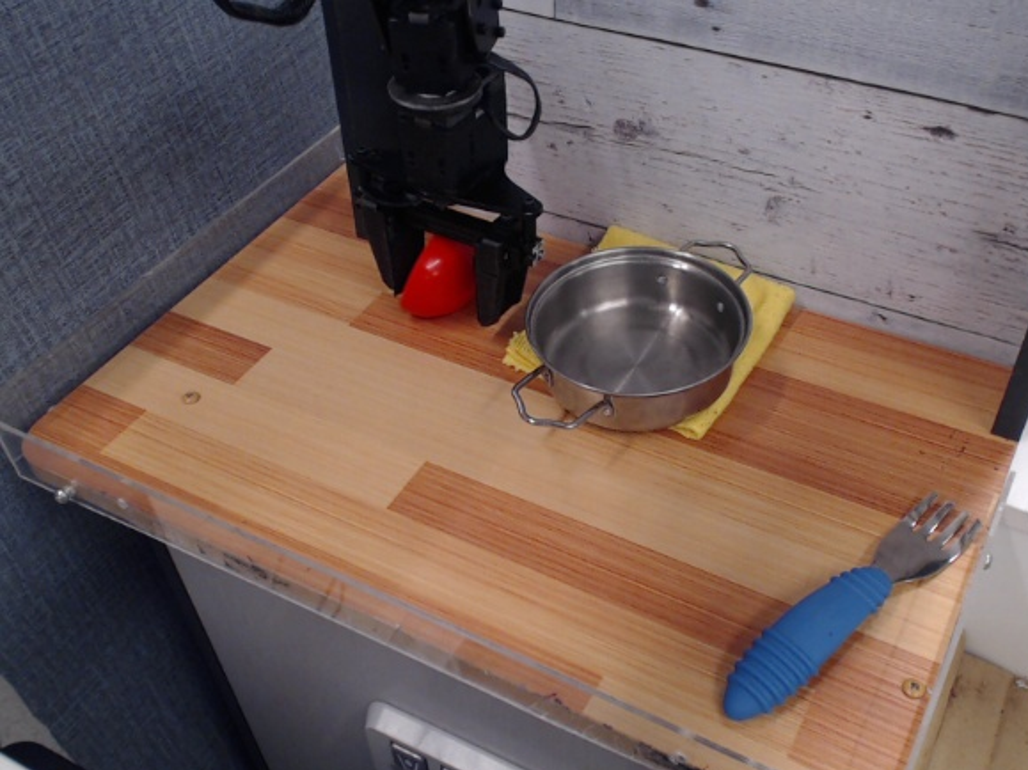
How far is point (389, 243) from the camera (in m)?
0.525
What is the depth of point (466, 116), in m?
0.467
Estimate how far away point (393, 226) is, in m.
0.522
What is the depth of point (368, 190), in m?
0.512
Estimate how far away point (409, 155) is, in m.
0.482
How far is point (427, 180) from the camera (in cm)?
48.6
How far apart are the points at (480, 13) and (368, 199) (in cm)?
11.4
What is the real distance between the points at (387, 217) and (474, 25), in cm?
11.2
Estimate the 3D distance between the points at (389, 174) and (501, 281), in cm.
7.1
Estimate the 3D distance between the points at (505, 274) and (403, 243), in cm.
6.9
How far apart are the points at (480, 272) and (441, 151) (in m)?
0.058
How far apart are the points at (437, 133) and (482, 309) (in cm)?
8.8
